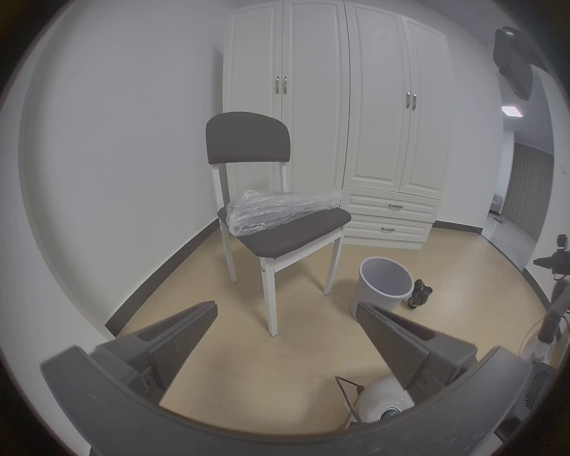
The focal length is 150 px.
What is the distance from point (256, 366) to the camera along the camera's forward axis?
42.6cm

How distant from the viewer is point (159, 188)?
27.79 inches

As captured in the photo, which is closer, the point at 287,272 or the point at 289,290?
the point at 289,290

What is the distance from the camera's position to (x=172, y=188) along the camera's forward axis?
2.632 feet

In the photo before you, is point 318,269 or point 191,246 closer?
point 318,269

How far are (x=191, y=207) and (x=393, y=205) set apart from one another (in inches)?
55.35

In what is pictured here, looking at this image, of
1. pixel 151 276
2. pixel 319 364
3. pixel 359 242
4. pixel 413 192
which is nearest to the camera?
pixel 319 364

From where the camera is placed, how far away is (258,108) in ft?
2.560

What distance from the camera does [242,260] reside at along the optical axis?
959 millimetres

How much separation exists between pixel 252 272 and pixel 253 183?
0.584 meters

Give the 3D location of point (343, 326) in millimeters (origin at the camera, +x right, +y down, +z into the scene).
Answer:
(252, 417, 564)

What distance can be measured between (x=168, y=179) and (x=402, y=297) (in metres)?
1.254

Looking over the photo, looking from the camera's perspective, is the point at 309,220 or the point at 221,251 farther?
the point at 221,251

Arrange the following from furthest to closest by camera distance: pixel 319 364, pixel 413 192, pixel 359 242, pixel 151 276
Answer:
pixel 359 242 > pixel 413 192 > pixel 151 276 > pixel 319 364

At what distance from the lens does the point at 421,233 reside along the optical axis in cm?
94.7

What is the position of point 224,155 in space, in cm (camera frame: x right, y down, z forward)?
(-21.6, -26.8, 51.0)

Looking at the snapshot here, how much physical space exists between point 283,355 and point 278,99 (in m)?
1.259

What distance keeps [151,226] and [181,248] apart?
278mm

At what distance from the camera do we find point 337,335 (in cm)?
53.0

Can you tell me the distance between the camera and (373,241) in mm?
1069

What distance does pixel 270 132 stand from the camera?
592 mm

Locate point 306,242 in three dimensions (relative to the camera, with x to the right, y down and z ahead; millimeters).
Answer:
(58, 35, 386)

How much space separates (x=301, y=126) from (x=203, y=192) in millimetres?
862
